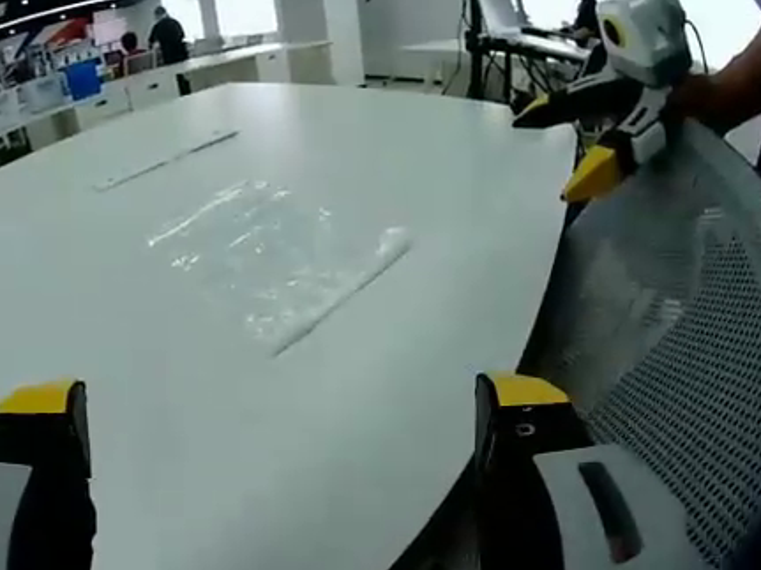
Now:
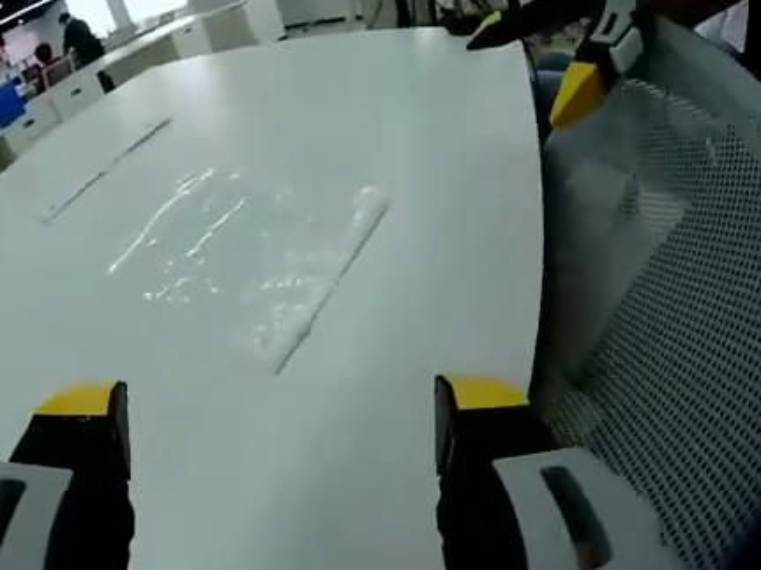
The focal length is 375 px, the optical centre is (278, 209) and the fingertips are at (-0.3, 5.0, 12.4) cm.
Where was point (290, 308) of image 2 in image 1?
[300, 309]
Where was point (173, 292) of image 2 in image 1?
[197, 277]
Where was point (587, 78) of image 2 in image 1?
[604, 161]
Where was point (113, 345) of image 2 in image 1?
[129, 312]
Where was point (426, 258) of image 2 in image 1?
[431, 296]
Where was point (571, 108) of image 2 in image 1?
[585, 184]
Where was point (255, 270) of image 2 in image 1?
[277, 273]
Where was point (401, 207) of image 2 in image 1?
[422, 251]
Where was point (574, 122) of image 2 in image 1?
[589, 198]
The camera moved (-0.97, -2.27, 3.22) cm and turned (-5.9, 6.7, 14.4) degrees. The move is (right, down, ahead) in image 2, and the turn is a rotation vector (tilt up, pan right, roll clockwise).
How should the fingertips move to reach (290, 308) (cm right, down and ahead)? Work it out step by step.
Match in image 1: (300, 309)
Lens distortion: small
Without the rotation = (300, 309) rotated by (5.9, -6.7, -14.4) degrees = (275, 266)
Parallax in y = 266 - 308 = -42 px
Pixels from centre = 266 - 209 = 57 px
Depth = (focal length · move down - pixels from centre · move ahead) / parallax = (375 · (-2.27) - 57 · 3.22) / (-42) = (-851.25 - 183.54) / (-42) = -1034.79 / (-42) = 24.6 cm
Right of the camera ≈ 0.8 cm
Down from the camera ≈ 6.6 cm
From the fingertips = (right, down, depth) - fingertips = (0.8, 6.6, 24.6) - (-0.3, 5.0, 12.4) = (1.1, 1.6, 12.2) cm
Between the fingers? no
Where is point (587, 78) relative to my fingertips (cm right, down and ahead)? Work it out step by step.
Match in image 1: (604, 161)
Lens distortion: large, but it mostly cancels out here
Without the rotation = (604, 161) rotated by (5.9, -6.7, -14.4) degrees = (517, 57)
Parallax in x = 517 - 587 = -70 px
Pixels from centre = 517 - 278 = 239 px
Depth = (focal length · move right - pixels from centre · move ahead) / parallax = (375 · (-0.97) - 239 · 3.22) / (-70) = (-363.75 - 769.58) / (-70) = -1133.33 / (-70) = 16.2 cm
Right of the camera ≈ 19.1 cm
Down from the camera ≈ -8.2 cm
From the fingertips = (right, down, depth) - fingertips = (19.1, -8.2, 16.2) - (-0.3, 5.0, 12.4) = (19.4, -13.2, 3.8) cm
Between the fingers? no
